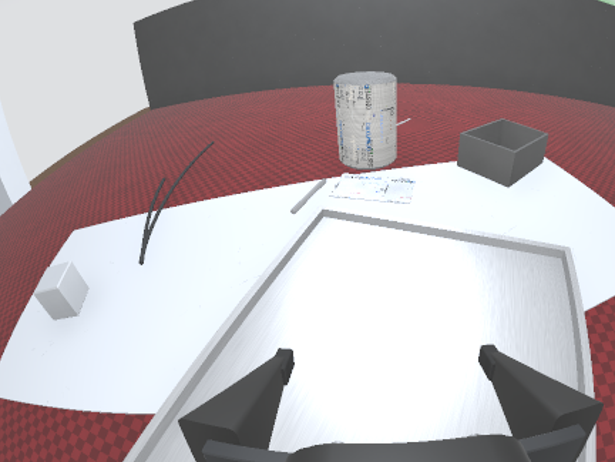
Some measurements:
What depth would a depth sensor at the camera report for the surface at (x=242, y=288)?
24.1 centimeters.
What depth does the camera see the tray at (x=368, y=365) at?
16.9 centimeters.
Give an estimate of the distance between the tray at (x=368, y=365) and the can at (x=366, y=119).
26.2 centimeters.
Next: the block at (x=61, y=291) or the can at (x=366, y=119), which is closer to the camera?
The block.
